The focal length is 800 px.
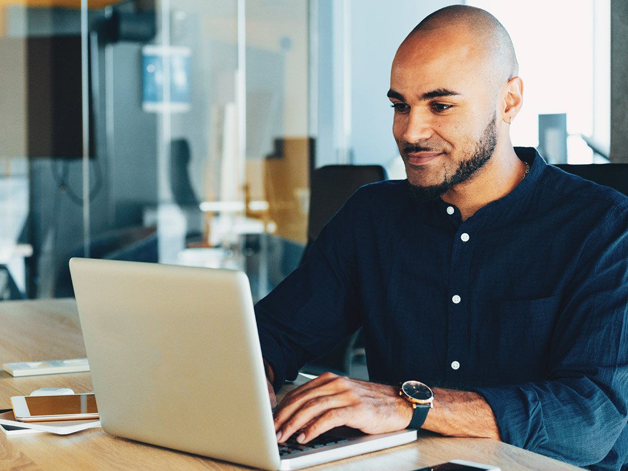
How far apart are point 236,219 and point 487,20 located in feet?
12.0

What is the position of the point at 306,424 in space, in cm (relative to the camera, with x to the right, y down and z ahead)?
(-1, 24, 100)

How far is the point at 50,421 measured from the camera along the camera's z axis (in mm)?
1125

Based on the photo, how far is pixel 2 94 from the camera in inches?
178

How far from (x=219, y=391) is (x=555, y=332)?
64 centimetres

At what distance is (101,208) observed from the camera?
4.73 metres

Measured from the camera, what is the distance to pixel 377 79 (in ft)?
15.4

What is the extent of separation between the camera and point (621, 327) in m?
1.20

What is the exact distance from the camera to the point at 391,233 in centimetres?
157

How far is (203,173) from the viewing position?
4.94 m

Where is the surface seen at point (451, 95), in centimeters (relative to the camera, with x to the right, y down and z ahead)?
(25, -25, 144)

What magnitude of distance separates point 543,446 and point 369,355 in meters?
0.52

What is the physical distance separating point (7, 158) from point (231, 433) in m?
4.06

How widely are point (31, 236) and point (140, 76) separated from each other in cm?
113

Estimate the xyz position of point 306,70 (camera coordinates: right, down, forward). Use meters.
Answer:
(-0.05, -1.05, 5.08)

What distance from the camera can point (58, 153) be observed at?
15.2 feet

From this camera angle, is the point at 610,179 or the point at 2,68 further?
the point at 2,68

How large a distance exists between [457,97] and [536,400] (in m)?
0.60

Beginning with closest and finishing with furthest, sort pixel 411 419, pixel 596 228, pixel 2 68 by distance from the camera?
pixel 411 419, pixel 596 228, pixel 2 68

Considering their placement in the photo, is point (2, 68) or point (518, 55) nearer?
point (518, 55)

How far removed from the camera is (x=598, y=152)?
2.65m

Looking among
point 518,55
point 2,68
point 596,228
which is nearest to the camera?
point 596,228

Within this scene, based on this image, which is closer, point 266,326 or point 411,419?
point 411,419
